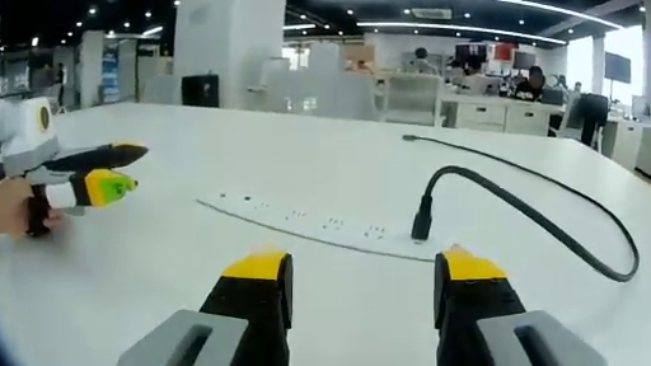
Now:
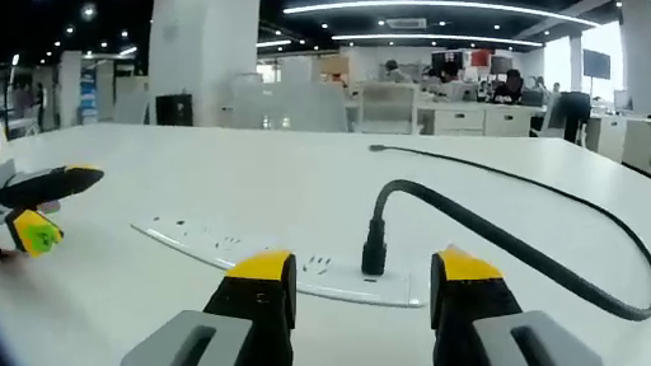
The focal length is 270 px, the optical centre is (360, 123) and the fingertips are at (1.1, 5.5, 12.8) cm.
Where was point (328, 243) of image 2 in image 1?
[377, 217]
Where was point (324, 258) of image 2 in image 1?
[380, 227]
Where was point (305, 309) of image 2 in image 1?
[351, 270]
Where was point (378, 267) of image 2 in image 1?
[424, 233]
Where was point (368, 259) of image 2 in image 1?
[417, 226]
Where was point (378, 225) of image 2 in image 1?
[428, 200]
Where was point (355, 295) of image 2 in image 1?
[405, 254]
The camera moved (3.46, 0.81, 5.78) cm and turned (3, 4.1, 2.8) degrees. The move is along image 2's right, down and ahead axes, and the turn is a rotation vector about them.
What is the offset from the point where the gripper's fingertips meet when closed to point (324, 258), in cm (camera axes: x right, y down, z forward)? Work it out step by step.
Match in image 1: (380, 227)
Lens distortion: too large to triangulate
Depth ≈ 19.7 cm
Right of the camera ≈ -2.9 cm
Down from the camera ≈ 10.9 cm
Offset = (right, down, depth) − fingertips = (-2.9, 10.9, 19.7) − (1.1, 5.5, 12.8) = (-4.0, 5.4, 6.9) cm
Between the fingers? no
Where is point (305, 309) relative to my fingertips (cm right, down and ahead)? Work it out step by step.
Match in image 1: (351, 270)
Lens distortion: too large to triangulate
Depth ≈ 13.9 cm
Right of the camera ≈ -3.5 cm
Down from the camera ≈ 11.8 cm
Offset = (right, down, depth) − fingertips = (-3.5, 11.8, 13.9) − (1.1, 5.5, 12.8) = (-4.6, 6.3, 1.1) cm
Between the fingers? no
